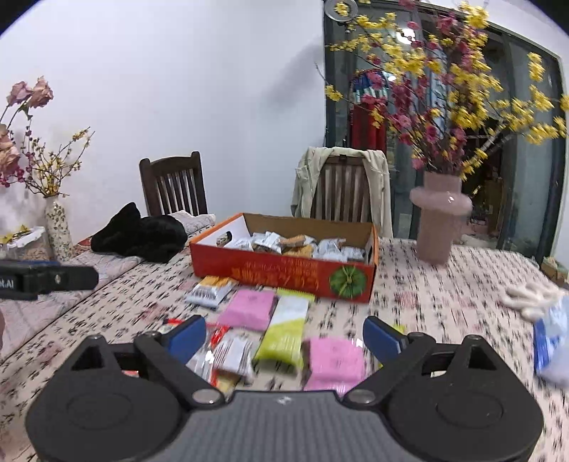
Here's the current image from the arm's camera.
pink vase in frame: yes
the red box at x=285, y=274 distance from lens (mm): 420
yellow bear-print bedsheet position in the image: no yellow bear-print bedsheet in this image
